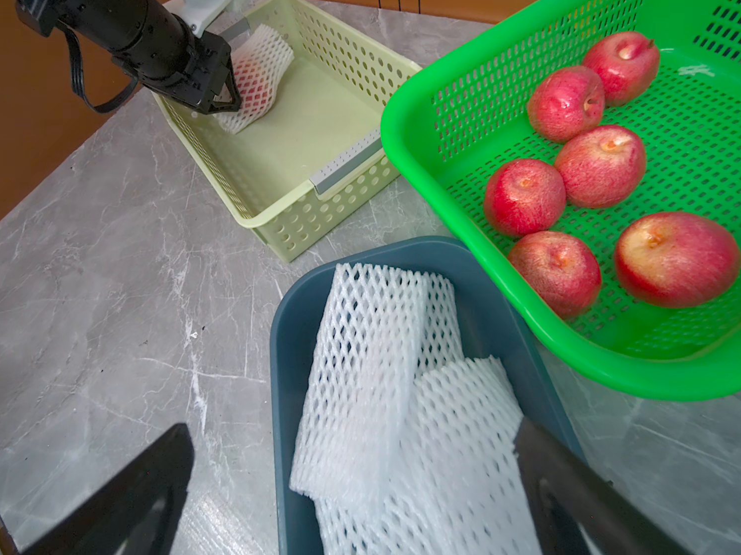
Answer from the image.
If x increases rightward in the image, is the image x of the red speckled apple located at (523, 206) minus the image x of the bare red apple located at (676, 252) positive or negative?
negative
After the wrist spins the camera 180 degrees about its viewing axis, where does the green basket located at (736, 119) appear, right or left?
left
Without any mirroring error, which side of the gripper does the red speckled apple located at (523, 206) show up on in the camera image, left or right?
right
